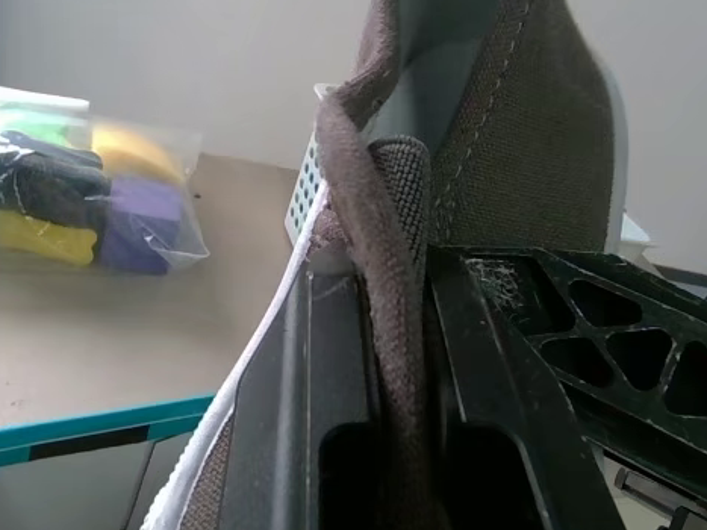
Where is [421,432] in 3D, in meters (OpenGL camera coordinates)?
(0.007, -0.018, -0.065)

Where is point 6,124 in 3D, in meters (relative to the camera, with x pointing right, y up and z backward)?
(-0.243, 0.098, -0.400)

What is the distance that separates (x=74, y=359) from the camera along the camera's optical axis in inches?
14.10

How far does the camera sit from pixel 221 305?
1.471 feet

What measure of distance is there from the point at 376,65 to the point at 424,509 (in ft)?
0.209

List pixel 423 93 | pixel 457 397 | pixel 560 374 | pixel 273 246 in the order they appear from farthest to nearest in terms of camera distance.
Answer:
pixel 273 246 → pixel 423 93 → pixel 560 374 → pixel 457 397

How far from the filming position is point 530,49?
116 mm

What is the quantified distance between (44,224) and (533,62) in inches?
14.47

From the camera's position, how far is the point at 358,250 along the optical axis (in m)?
0.073

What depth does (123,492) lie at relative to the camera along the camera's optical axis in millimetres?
263

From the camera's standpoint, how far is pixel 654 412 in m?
0.084

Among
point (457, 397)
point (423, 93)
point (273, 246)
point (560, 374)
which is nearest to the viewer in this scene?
point (457, 397)

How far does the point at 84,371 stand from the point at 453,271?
331 millimetres

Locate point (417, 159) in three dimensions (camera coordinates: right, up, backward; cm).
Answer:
(0.9, 1.5, -8.4)

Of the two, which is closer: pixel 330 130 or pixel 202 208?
pixel 330 130

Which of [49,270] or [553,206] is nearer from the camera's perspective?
[553,206]

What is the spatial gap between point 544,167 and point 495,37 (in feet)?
0.090

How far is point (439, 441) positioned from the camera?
0.208 ft

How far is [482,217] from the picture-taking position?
11.2 cm

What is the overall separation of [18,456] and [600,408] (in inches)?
8.81

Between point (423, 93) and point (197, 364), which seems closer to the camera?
point (423, 93)

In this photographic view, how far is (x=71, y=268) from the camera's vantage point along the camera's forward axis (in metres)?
0.420
